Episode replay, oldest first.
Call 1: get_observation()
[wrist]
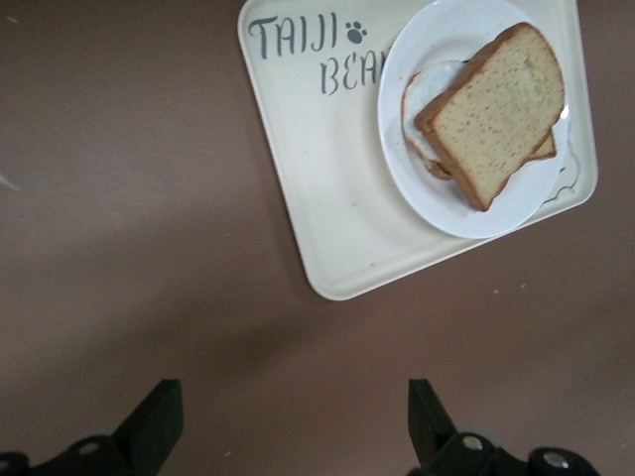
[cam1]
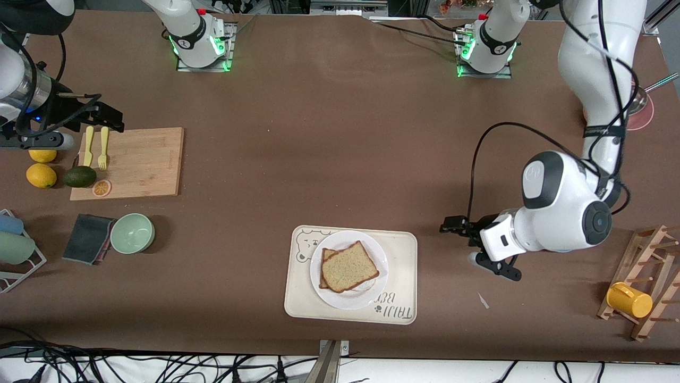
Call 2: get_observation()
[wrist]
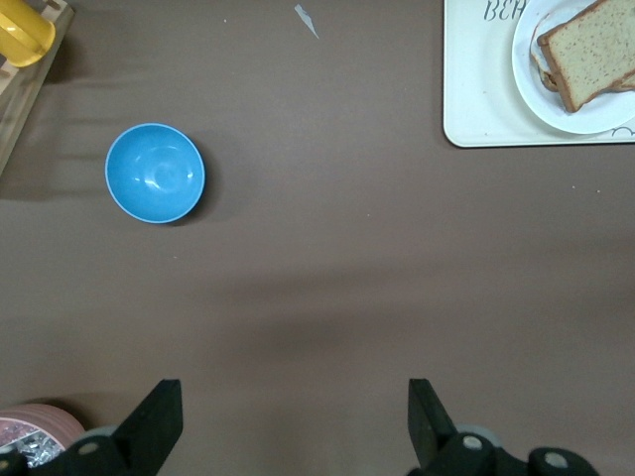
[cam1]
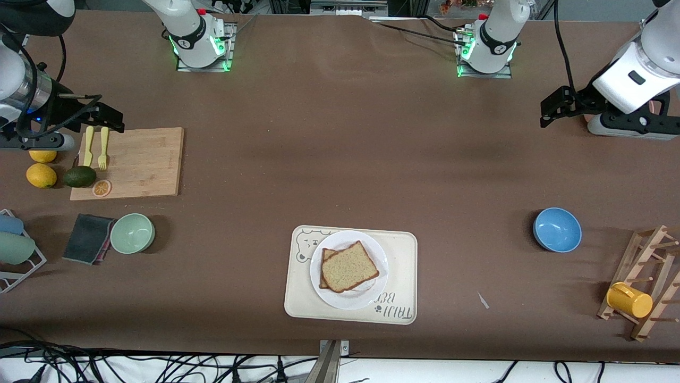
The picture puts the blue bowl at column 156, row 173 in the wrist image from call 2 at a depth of 557mm.
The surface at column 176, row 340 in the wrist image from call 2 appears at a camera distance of 609mm.
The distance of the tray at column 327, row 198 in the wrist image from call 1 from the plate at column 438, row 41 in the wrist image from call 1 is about 173mm.
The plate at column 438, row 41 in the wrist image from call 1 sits 343mm from the camera.
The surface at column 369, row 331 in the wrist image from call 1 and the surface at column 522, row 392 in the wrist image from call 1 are 229mm apart.
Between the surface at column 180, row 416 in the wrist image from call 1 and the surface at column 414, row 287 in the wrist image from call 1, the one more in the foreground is the surface at column 180, row 416 in the wrist image from call 1.
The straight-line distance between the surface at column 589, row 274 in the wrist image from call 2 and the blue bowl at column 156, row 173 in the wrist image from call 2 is 687mm.
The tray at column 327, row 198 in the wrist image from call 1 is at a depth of 349mm.
